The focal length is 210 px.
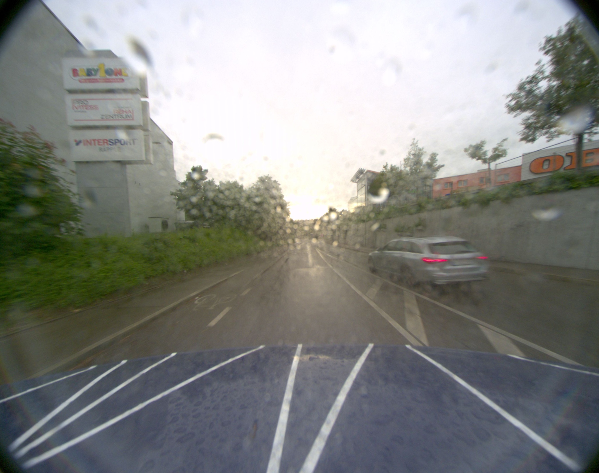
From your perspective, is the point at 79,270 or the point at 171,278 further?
the point at 171,278

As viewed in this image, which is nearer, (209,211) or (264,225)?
(209,211)

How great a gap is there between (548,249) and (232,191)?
23.9 m

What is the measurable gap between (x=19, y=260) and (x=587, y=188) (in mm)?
15245

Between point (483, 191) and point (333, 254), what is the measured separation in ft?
35.8

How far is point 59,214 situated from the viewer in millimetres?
4824

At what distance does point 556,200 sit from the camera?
7440 millimetres

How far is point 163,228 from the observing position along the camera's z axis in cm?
1852

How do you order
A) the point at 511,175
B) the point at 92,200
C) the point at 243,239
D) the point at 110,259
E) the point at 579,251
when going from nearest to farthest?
the point at 110,259 < the point at 579,251 < the point at 92,200 < the point at 243,239 < the point at 511,175

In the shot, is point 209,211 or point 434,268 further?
point 209,211

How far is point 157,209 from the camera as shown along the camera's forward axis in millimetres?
21597

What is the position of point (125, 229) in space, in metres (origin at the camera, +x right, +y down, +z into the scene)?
(-7.80, -0.40, 9.36)

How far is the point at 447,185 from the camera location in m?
37.7

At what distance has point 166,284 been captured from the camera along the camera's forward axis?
744 cm

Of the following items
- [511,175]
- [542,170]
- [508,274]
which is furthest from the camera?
[511,175]

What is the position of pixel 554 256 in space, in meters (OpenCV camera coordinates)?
(8.91, 0.62, 7.40)

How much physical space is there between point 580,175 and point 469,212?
159 inches

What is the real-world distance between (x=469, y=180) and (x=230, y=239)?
129 ft

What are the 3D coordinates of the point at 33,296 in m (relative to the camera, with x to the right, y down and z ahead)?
(-5.21, 1.12, 4.11)

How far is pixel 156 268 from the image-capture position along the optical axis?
778 cm

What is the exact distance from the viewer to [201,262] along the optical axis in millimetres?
10010

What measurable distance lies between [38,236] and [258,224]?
26.7 meters

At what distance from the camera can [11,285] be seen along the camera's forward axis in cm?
404
